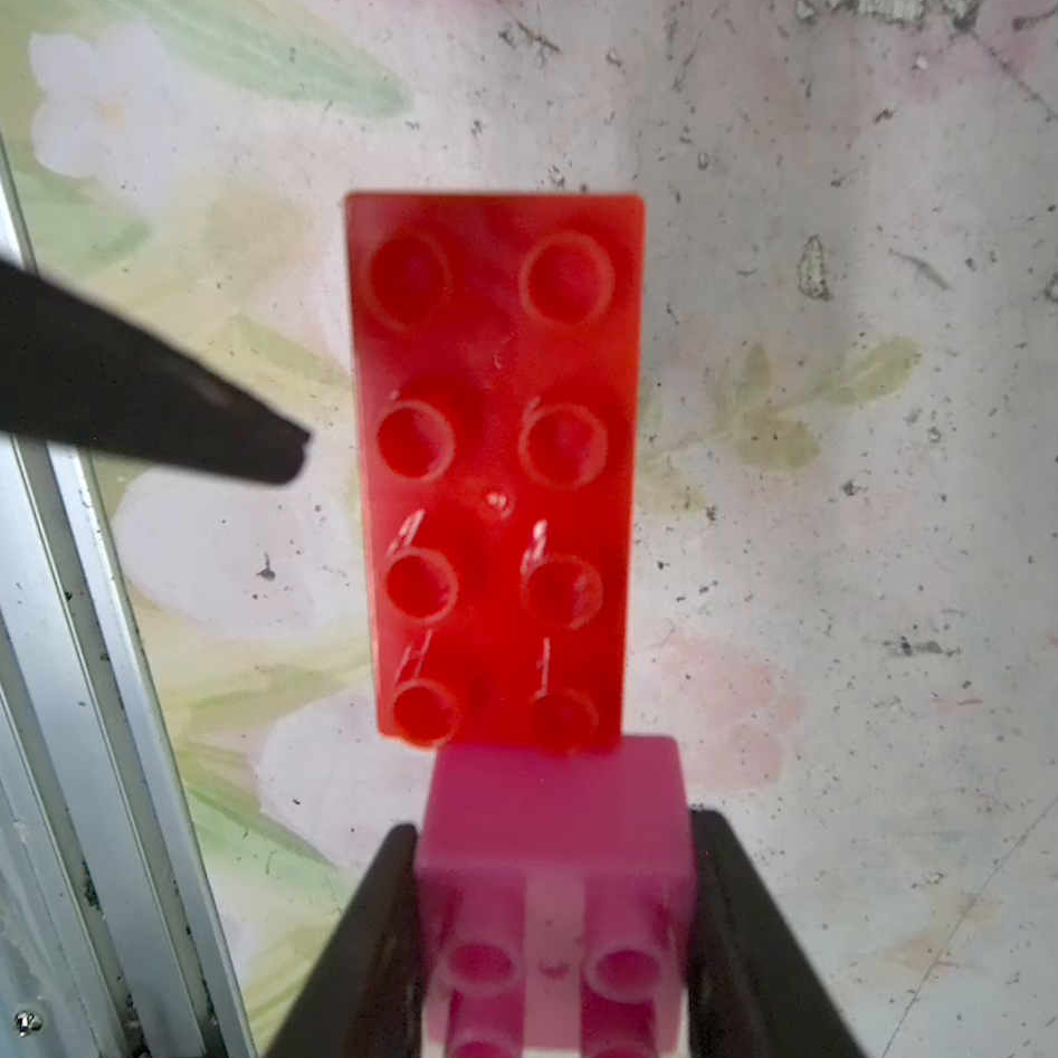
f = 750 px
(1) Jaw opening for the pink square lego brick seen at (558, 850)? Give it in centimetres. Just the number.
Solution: 3.0
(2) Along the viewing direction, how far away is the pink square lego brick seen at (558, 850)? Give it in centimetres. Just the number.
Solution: 8.4
